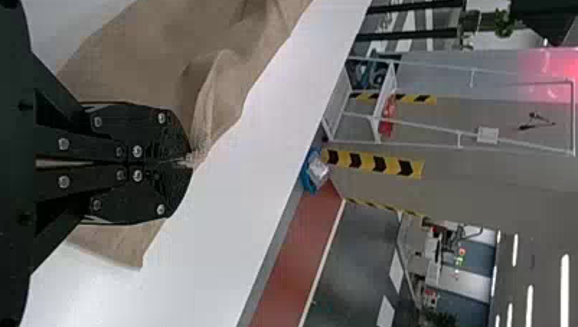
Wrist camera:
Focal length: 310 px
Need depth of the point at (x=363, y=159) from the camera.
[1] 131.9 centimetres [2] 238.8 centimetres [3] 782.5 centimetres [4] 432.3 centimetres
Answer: 2
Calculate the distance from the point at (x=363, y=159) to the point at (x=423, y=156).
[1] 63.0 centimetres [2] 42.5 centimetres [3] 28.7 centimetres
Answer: 2
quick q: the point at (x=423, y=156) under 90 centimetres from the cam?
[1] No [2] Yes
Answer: 1
